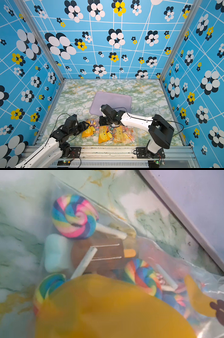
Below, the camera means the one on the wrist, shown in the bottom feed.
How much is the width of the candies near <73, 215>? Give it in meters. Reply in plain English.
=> The physical width of the candies near <73, 215> comes out to 0.027 m.
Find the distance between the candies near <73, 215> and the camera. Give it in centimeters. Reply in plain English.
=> Looking through the camera, the candies near <73, 215> is about 10.8 cm away.
